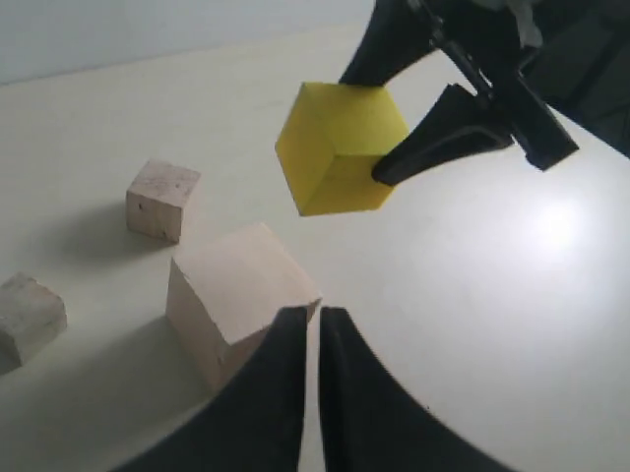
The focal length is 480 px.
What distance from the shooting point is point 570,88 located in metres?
2.588

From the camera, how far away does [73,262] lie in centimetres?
40.6

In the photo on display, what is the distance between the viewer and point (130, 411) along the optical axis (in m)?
0.337

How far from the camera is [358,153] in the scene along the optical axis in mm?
243

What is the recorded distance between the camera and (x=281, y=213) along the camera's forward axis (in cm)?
50.7

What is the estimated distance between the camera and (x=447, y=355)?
1.440 ft

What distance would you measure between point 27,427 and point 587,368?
1.557 feet

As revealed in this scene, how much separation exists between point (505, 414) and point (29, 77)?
1.945ft

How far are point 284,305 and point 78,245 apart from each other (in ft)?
0.669

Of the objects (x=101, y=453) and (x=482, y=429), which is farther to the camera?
(x=482, y=429)

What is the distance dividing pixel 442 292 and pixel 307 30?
526 mm

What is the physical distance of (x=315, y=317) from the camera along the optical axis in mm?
428

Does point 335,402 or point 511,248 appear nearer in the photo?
point 335,402

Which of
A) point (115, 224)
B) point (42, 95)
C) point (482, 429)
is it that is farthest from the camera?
point (42, 95)

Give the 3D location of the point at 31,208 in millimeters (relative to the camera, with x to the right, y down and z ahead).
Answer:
(-250, -5, 432)

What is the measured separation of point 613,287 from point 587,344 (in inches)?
4.34

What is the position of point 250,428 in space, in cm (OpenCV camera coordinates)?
(-0.9, 3.0, 6.8)

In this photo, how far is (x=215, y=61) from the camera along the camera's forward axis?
2.229 ft

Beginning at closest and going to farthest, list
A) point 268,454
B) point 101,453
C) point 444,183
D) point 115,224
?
1. point 268,454
2. point 101,453
3. point 115,224
4. point 444,183

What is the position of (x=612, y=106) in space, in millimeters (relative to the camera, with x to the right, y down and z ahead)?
(1524, -549, 2492)

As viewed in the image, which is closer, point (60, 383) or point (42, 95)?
point (60, 383)

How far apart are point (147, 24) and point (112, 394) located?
17.76 inches

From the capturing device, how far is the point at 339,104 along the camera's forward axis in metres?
0.257
